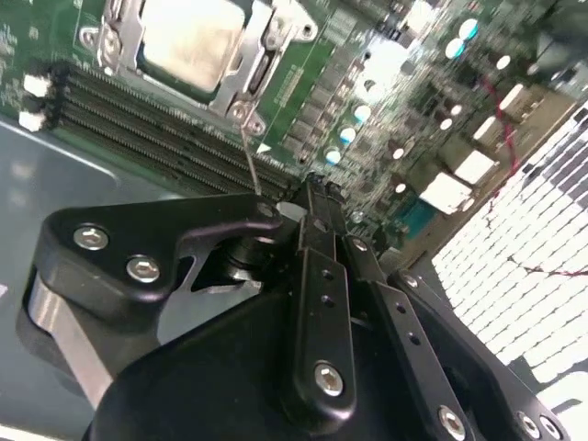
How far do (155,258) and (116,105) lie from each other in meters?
0.158

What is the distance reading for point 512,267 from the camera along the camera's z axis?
15.3 cm

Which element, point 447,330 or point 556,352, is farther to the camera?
point 556,352

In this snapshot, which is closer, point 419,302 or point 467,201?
point 419,302

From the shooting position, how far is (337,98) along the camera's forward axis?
0.193m

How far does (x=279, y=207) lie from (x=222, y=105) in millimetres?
90

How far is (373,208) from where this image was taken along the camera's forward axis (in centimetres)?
23.0

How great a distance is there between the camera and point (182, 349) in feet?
0.206

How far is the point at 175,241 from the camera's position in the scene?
0.081 metres

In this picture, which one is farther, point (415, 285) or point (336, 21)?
point (336, 21)

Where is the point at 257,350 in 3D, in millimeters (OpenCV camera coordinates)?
(-7, 25, 70)

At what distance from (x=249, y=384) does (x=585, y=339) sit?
11.6 centimetres

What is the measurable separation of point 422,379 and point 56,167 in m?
0.218

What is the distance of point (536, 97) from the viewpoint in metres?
0.176

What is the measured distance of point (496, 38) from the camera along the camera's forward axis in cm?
17.6

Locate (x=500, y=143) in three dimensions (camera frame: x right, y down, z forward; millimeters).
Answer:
(108, -39, 188)

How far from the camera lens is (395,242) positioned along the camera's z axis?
0.228 m
